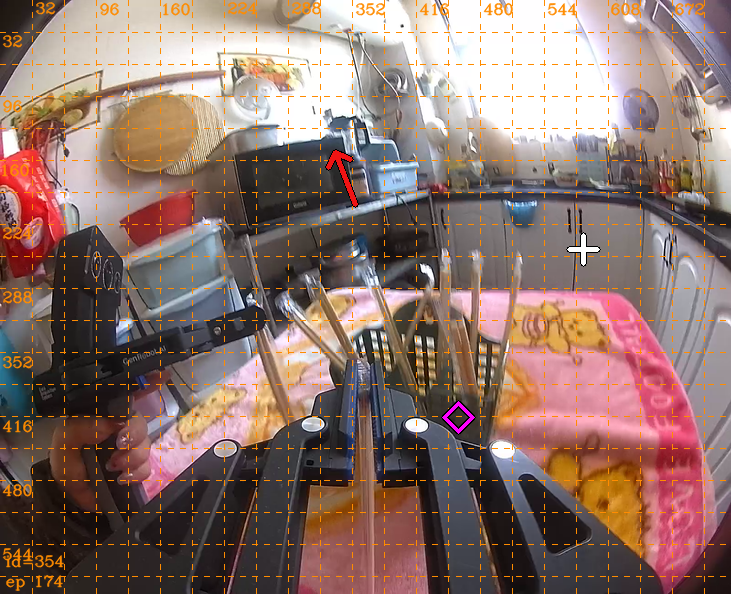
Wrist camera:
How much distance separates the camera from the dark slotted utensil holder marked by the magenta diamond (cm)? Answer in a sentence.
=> Seen from the camera, the dark slotted utensil holder marked by the magenta diamond lies at a depth of 22.9 cm.
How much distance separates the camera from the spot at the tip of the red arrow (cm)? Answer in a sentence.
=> The spot at the tip of the red arrow sits 88.4 cm from the camera.
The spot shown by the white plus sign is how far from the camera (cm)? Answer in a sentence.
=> Along the camera's viewing axis, the spot shown by the white plus sign is 109.4 cm out.
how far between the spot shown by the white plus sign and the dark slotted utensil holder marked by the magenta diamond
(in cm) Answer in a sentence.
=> The spot shown by the white plus sign and the dark slotted utensil holder marked by the magenta diamond are 140.5 cm apart.
